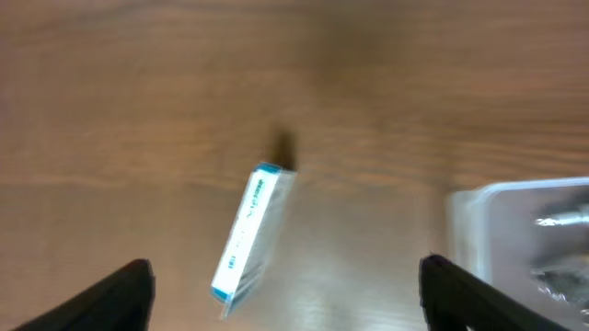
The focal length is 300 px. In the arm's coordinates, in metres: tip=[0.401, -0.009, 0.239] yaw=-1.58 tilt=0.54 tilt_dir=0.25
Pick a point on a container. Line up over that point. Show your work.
Container: pixel (502, 244)
Going straight down, the gripper lands at: (327, 209)
Offset right in the image ≈ 0.183 m
Offset up in the image ≈ -0.032 m
Image right, in the arm's axes = (cos(yaw), sin(yaw)) = (cos(-1.58), sin(-1.58)) = (-0.009, -1.000)
Image up, in the arm's axes = (-sin(yaw), cos(yaw)) = (1.000, -0.009)
Move = offset right × image right + offset up × image up = 0.183 × (-0.009, -1.000) + (-0.032) × (1.000, -0.009) = (-0.034, -0.183) m
Goal = tip + move = (0.401, -0.009) + (-0.034, -0.183) = (0.367, -0.192) m
Distance to move = √((-0.034)² + (-0.183)²) = 0.186 m
Lined up before the move (within 0.02 m)? 0.186 ≥ 0.02, so no
